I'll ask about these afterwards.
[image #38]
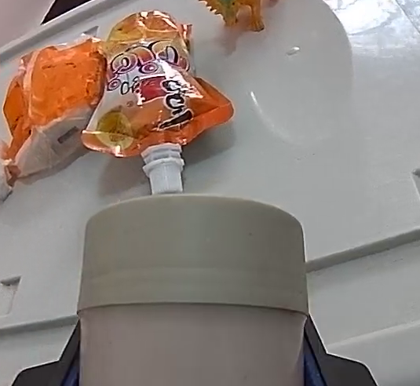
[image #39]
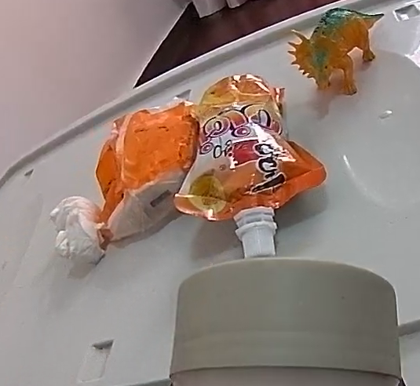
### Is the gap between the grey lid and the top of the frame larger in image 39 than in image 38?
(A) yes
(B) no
A

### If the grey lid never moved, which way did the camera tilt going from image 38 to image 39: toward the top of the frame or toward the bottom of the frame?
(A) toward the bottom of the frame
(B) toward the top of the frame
B

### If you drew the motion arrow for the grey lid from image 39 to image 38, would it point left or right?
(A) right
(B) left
B

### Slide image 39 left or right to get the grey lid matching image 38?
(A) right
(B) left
B

